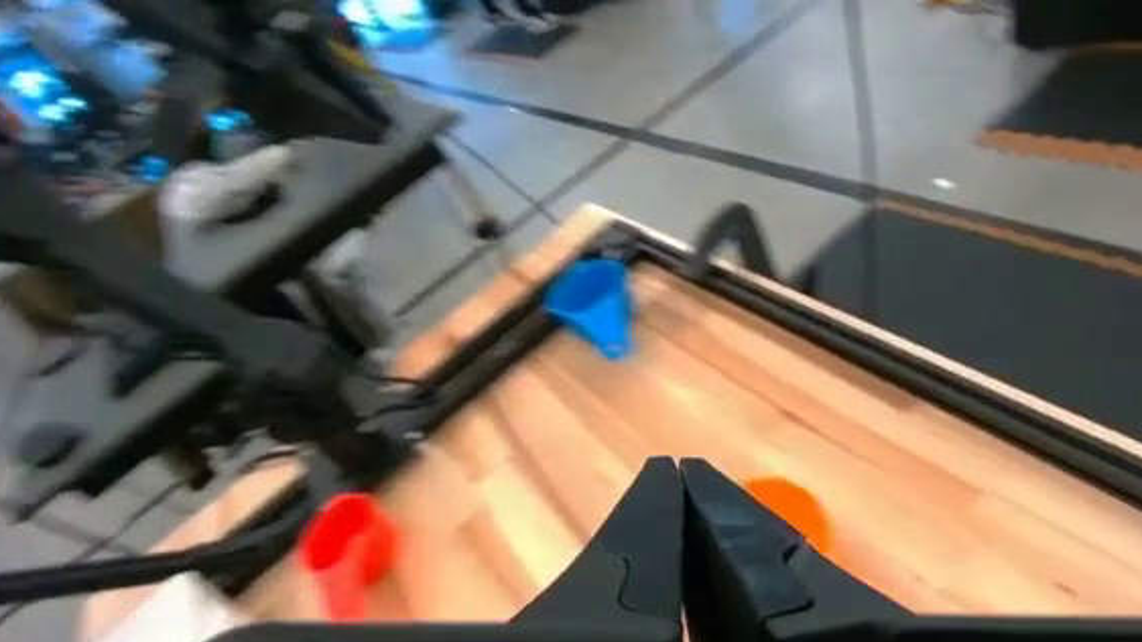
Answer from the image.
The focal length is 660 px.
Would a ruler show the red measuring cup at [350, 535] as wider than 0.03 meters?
Yep.
